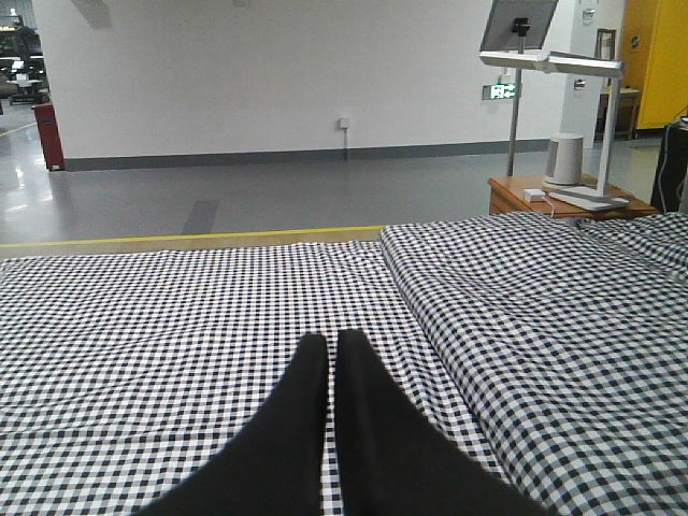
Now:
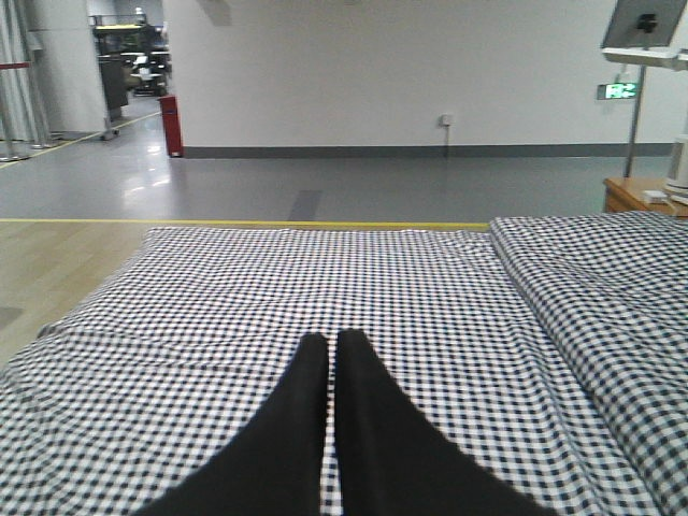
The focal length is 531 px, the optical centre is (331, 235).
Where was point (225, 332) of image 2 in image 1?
[80, 384]
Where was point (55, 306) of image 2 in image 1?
out of view
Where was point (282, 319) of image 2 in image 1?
[150, 361]
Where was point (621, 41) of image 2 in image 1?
[498, 44]
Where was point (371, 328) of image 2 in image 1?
[252, 362]
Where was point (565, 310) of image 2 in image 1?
[451, 324]
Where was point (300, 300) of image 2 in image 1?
[174, 335]
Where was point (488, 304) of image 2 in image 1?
[377, 321]
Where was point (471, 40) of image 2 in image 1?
[362, 43]
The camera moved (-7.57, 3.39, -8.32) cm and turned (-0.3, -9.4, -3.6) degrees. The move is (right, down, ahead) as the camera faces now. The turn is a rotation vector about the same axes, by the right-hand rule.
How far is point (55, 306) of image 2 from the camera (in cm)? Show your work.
Match in image 1: out of view, so can't triangulate
Estimated depth ≈ 225.3 cm
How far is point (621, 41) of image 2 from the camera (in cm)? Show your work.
Match in image 1: (498, 44)
Lens distortion: small
Without the rotation = (498, 44) rotated by (0.3, 9.4, 3.6) degrees = (613, 42)
Parallax in x = 613 − 621 = -8 px, too small to triangulate
Estimated depth ≈ 207.0 cm
